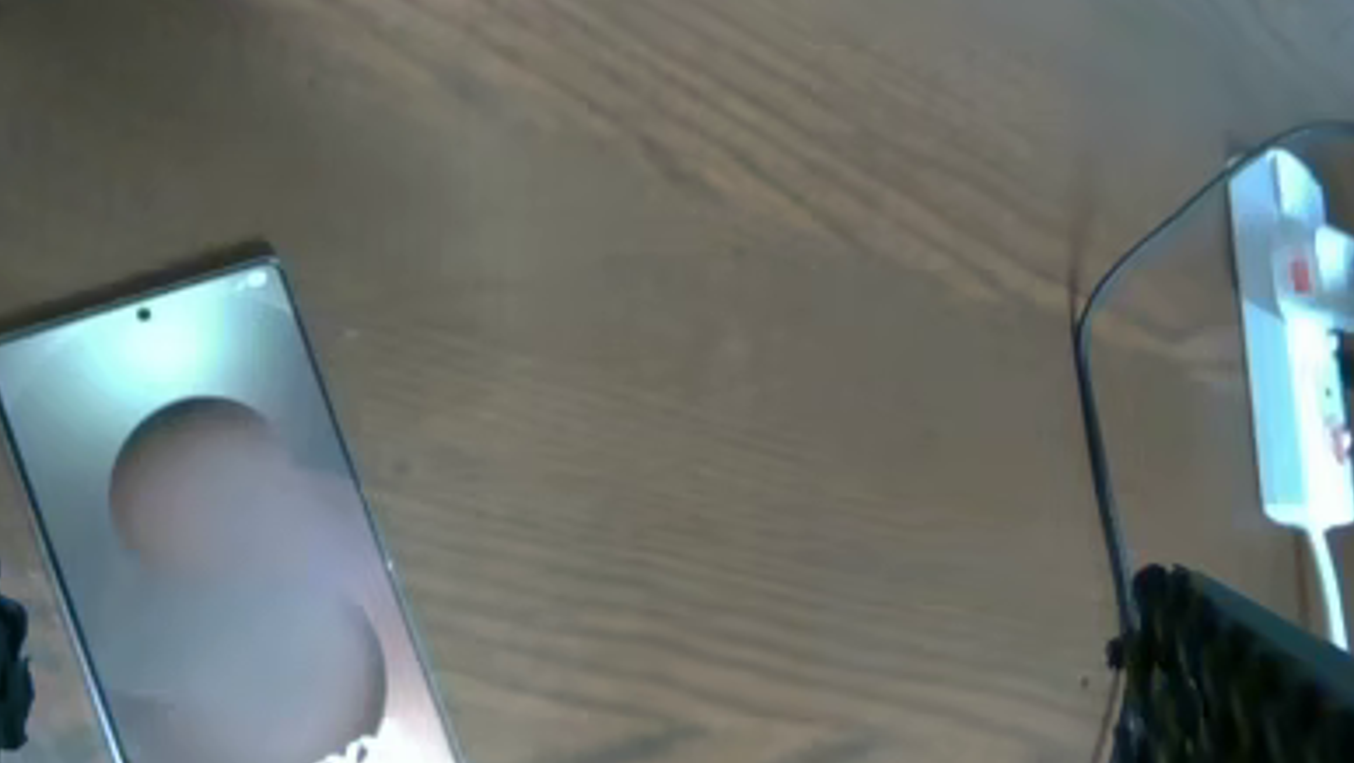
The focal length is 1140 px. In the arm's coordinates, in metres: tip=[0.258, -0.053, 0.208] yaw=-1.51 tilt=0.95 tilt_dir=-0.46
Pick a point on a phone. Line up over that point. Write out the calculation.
Phone: at (281, 736)
Where the gripper would land: (55, 613)
Gap right in the image ≈ 0.056 m
Gap up in the image ≈ -0.028 m
Image right, in the arm's axes = (cos(yaw), sin(yaw)) = (cos(-1.51), sin(-1.51)) = (0.061, -0.998)
Image up, in the arm's axes = (-sin(yaw), cos(yaw)) = (0.998, 0.061)
Move = gap right · image right + gap up · image up = 0.056 · (0.061, -0.998) + (-0.028) · (0.998, 0.061) = (-0.025, -0.058) m
New position = tip + move = (0.258, -0.053) + (-0.025, -0.058) = (0.233, -0.111) m
Length of the move = √((-0.025)² + (-0.058)²) = 0.063 m
Lined up to begin with (within 0.02 m)? 0.063 ≥ 0.02, so no
